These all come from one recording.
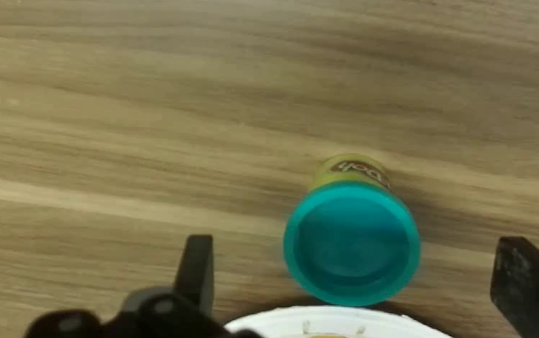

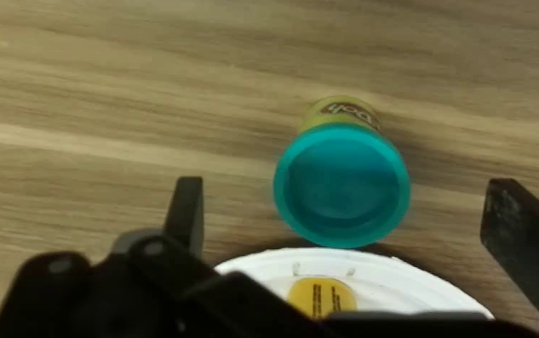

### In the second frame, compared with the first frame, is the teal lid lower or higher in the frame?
higher

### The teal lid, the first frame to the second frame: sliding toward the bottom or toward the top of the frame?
toward the top

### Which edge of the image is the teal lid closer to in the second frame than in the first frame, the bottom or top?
top

